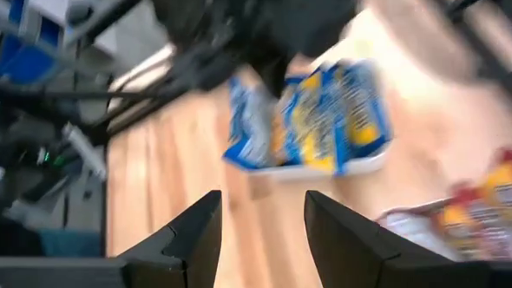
Query: If the gripper closed right now aiming at the blue Maruchan noodle packet at (366, 117), on which side of the gripper, from the camera's view, would the blue Maruchan noodle packet at (366, 117) be left behind, right or left?
A. right
B. left
Result: A.
Query: Which half of a non-mirrored copy of this photo contains the blue Maruchan noodle packet at (366, 117), left or right?
A. right
B. left
Result: A.
